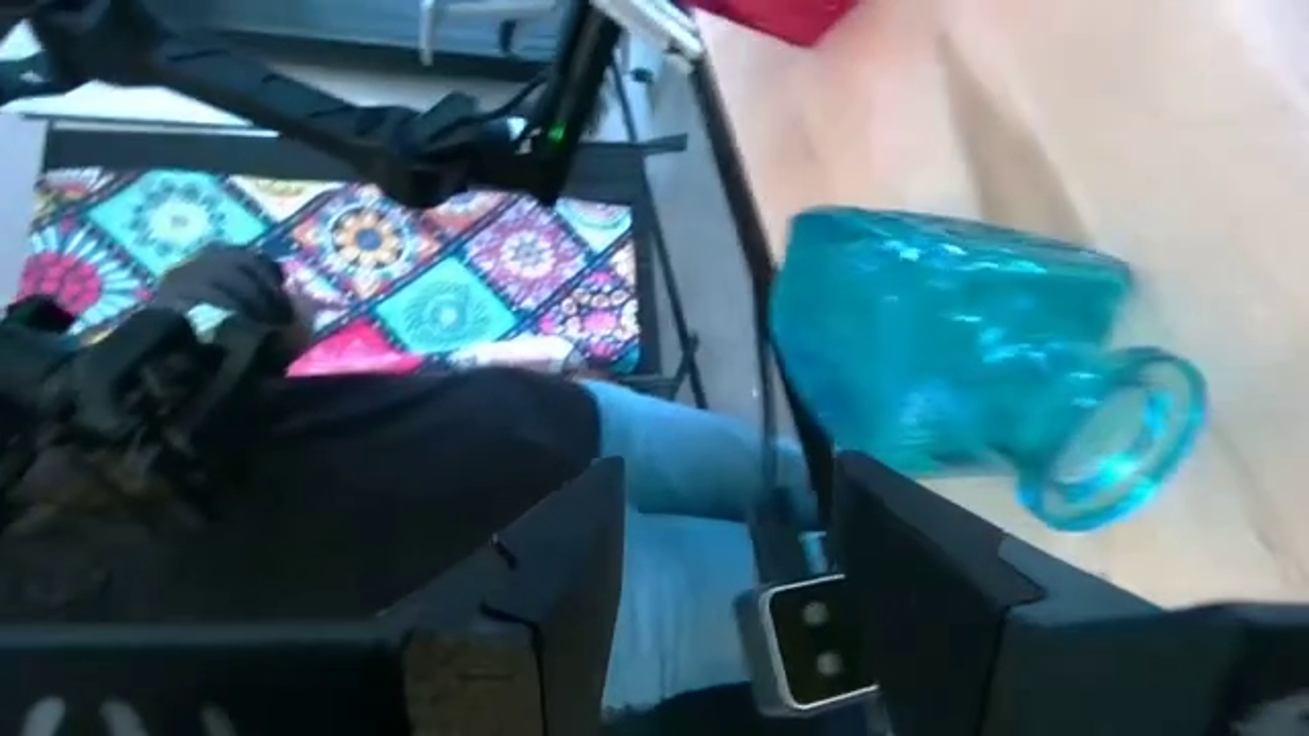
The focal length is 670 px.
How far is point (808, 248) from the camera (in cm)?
21.6
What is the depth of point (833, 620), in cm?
25.2
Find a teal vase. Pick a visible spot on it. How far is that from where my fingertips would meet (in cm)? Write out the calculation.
Where the fingertips would meet: pixel (732, 481), depth ≈ 10.9 cm
Teal vase: pixel (943, 315), depth ≈ 17.1 cm
Forward = object depth − fingertip depth = 17.1 − 10.9 = 6.2 cm
Right of the fingertips ≈ 6.1 cm
Down from the fingertips ≈ -3.2 cm
Straight-line distance = √(forward² + right² + down²) = √(6.2² + 6.1² + (-3.2)²) = 9.3 cm
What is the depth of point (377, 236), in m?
1.918
